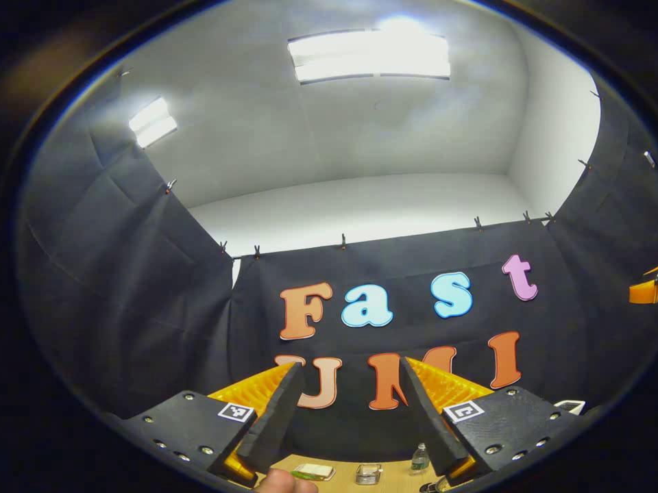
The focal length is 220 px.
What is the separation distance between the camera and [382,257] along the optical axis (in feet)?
3.464

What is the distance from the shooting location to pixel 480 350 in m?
0.639

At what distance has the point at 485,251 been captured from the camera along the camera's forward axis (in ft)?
2.989

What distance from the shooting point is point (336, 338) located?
2.838 ft

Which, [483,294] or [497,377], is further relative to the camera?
[483,294]

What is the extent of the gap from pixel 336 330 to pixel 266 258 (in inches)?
23.83

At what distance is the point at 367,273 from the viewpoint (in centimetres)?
102.1

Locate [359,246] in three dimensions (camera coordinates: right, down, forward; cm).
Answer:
(16.0, 0.2, 113.1)

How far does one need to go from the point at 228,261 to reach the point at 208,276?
20.2cm

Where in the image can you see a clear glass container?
[368, 472]

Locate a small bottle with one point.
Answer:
(419, 460)

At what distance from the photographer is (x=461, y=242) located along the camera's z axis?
3.253 ft

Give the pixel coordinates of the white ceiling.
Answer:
(355, 137)

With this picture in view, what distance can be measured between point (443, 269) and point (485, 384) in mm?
659

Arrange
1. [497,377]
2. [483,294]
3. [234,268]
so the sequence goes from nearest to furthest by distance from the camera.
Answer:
[497,377] < [483,294] < [234,268]

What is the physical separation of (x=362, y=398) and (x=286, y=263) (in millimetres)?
846

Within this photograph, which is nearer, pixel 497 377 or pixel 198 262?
pixel 497 377

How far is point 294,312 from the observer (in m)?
0.982

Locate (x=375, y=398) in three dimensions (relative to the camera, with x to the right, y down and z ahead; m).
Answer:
(0.166, 0.686, 0.645)

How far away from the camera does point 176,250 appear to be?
811mm
